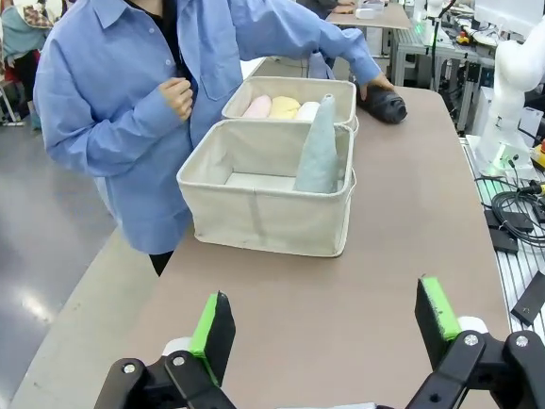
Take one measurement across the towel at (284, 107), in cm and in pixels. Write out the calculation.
Actual span ~ 6.7 cm
Edge pixels: (271, 106), (298, 109)
Apparent span = sqrt((298 - 271)**2 + (109 - 106)**2) = 27 px
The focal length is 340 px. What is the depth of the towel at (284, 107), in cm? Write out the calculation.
Depth = focal length * actual span / apparent span = 340 * 6.7 / 27 = 84.4 cm
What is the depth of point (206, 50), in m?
0.67
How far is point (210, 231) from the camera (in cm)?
60.3
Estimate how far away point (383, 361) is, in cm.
43.5
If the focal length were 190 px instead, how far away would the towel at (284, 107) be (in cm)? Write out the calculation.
Depth = focal length * actual span / apparent span = 190 * 6.7 / 27 = 47.1 cm
